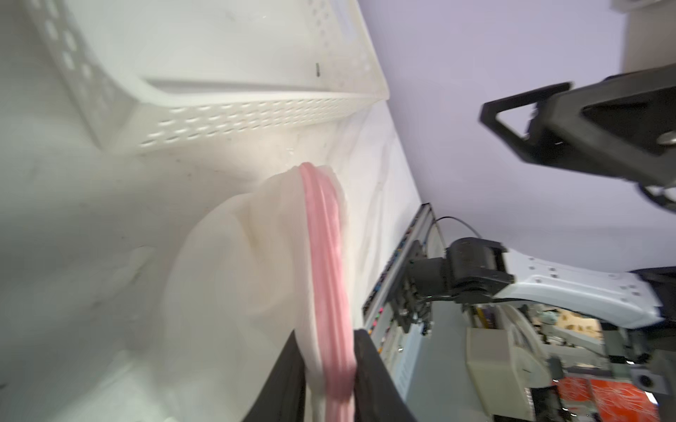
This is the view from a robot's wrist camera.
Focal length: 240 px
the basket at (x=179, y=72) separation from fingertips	22.3 cm
